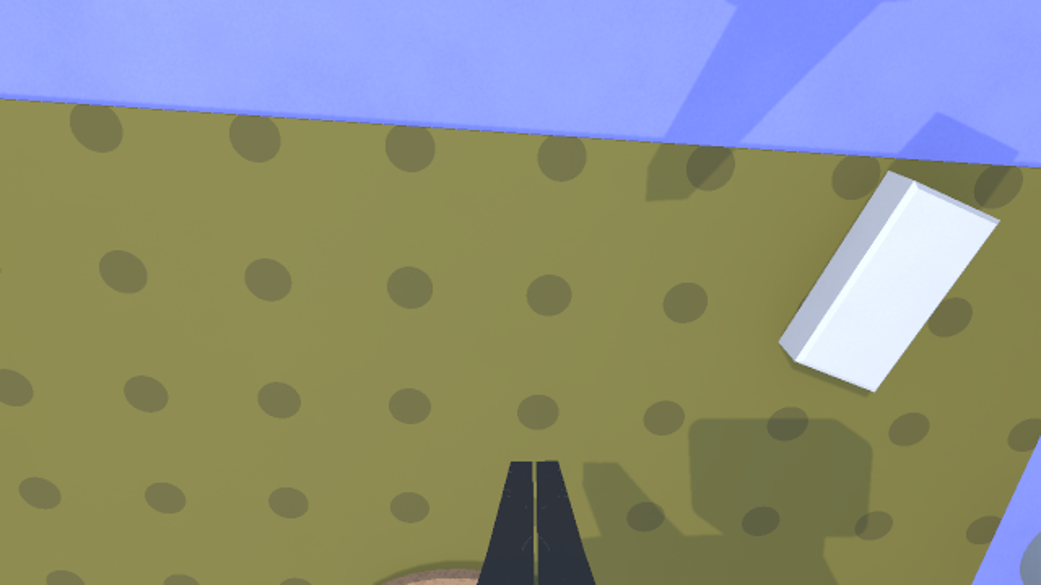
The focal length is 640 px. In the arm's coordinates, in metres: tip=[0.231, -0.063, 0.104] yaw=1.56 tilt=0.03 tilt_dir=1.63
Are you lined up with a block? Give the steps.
Block: pixel (885, 281)
Where the gripper would land: (527, 362)
Gap right in the image ~ 0.093 m
Gap up in the image ~ 0.029 m
Image right, in the arm's axes = (cos(yaw), sin(yaw)) = (cos(1.56), sin(1.56)) = (0.011, 1.000)
Image up, in the arm's axes = (-sin(yaw), cos(yaw)) = (-1.000, 0.011)
Move = gap right * image right + gap up * image up = 0.093 * (0.011, 1.000) + 0.029 * (-1.000, 0.011) = (-0.028, 0.093) m
Target = tip + move = (0.231, -0.063) + (-0.028, 0.093) = (0.203, 0.030) m
Length of the move = sqrt((-0.028)**2 + 0.093**2) = 0.097 m
Lined up (within 0.02 m)? 0.097 >= 0.02, so no
